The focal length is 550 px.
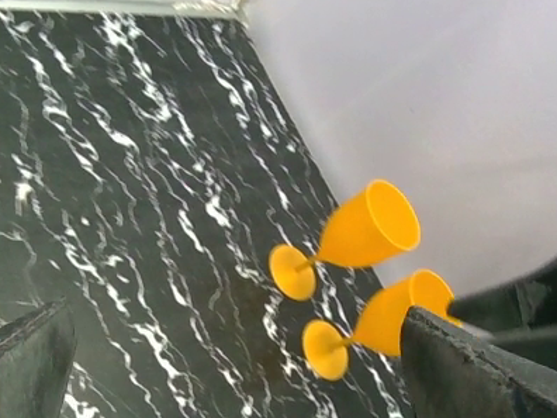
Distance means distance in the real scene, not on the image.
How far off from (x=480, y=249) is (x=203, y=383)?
42.9cm

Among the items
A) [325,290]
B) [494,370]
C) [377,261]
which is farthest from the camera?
[325,290]

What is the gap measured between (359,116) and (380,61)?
0.083 m

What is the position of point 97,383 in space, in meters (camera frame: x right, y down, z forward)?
(-0.160, 0.154, 0.468)

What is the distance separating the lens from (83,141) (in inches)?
22.75

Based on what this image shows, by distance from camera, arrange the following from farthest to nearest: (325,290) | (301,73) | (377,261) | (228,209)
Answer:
(301,73)
(325,290)
(228,209)
(377,261)

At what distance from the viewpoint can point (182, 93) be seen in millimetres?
718

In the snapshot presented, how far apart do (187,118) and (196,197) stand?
0.114 metres

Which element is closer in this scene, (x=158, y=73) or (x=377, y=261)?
(x=377, y=261)

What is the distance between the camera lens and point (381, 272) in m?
0.835

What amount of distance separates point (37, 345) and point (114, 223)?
45.5cm

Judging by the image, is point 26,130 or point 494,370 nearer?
point 494,370

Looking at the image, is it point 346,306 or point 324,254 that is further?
point 346,306

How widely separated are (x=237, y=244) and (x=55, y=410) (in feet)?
1.742

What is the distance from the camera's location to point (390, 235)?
23.58 inches

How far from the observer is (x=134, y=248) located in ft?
1.837

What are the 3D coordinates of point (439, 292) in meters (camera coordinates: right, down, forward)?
(0.171, 0.089, 0.596)

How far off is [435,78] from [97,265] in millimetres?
508

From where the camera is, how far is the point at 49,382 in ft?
0.412

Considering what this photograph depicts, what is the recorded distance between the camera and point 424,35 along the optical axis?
2.506 ft

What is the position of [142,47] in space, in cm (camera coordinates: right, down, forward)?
(-17.4, -20.6, 70.7)

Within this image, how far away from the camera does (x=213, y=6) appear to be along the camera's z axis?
0.855 metres

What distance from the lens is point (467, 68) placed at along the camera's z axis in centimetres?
73.5
